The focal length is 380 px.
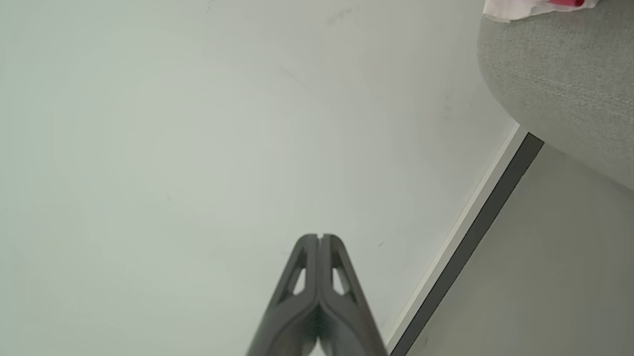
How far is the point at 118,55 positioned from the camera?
57.6 centimetres

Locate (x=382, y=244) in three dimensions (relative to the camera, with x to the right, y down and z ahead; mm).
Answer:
(132, 135, 741)

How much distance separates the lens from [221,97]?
2.000 ft

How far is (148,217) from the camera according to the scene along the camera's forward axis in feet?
2.23

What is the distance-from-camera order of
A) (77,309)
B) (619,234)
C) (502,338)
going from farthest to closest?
(77,309)
(502,338)
(619,234)

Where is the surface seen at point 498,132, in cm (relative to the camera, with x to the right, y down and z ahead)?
(32.1, -8.1, 66.6)

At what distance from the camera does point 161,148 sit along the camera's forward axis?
0.64 metres

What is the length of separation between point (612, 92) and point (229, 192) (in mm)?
568

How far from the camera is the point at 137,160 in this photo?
63.9 centimetres

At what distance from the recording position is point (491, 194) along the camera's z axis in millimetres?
704

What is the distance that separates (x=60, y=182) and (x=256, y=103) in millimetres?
365

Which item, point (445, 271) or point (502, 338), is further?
point (445, 271)

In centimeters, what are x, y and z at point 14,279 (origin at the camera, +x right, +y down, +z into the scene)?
(-59.5, 19.7, 70.9)

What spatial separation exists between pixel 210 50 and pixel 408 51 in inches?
11.89

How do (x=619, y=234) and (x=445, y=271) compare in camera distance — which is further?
(x=445, y=271)

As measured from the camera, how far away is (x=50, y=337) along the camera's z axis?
77.4 centimetres

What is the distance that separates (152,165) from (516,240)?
665mm

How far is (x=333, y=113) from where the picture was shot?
633 millimetres

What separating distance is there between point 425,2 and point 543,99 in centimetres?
35.1

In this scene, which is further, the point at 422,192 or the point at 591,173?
the point at 422,192

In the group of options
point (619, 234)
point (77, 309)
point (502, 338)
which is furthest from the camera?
point (77, 309)

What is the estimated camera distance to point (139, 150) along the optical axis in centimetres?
63.3

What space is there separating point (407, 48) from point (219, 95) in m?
0.30
